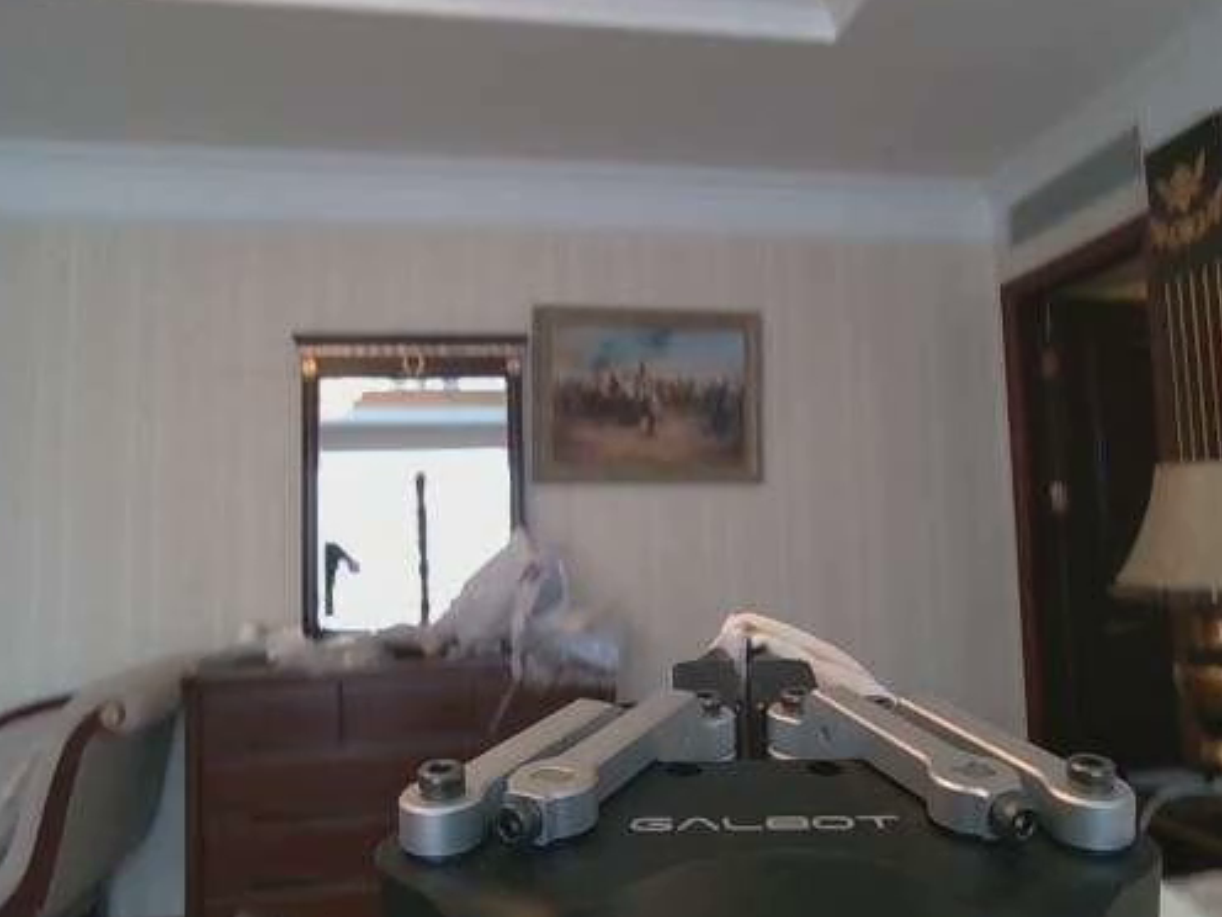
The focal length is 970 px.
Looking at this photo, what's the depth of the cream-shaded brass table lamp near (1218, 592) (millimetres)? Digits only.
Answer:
2161
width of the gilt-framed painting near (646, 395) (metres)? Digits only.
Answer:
0.807
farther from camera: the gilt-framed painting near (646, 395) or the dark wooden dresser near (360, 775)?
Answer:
gilt-framed painting
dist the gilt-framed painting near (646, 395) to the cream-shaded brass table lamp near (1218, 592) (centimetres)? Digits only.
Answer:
185.5
